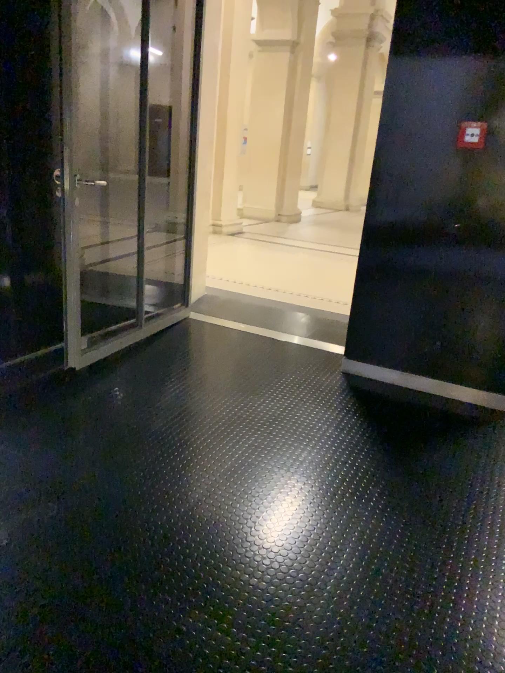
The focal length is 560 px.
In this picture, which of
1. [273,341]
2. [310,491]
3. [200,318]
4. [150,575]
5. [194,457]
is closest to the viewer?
[150,575]

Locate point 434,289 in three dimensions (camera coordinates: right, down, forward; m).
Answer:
(1.05, -0.23, 3.21)

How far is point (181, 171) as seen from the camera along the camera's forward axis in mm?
3975

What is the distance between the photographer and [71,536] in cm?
206

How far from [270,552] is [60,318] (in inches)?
70.8

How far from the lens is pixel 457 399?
10.5 ft

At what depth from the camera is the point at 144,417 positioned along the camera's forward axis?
113 inches

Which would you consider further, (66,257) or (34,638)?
(66,257)

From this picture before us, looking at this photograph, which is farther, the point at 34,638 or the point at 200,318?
the point at 200,318

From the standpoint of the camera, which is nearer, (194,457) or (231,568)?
(231,568)

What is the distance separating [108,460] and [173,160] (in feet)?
7.26

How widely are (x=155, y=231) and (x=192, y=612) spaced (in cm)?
249

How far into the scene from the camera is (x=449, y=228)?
3.10 m

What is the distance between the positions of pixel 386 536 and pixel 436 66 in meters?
2.36

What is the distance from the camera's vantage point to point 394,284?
3316 millimetres

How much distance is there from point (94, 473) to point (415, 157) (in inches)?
91.6

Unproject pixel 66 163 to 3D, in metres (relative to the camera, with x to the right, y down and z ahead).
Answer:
(-0.95, -0.85, 2.87)

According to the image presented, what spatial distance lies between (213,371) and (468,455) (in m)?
1.54

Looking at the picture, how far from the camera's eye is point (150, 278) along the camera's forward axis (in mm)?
3742

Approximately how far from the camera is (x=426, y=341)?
3.31 m

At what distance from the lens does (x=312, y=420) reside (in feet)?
9.79

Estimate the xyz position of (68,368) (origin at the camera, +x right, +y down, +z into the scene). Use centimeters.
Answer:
(-105, 22, 322)

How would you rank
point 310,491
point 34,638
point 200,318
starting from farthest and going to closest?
point 200,318 → point 310,491 → point 34,638
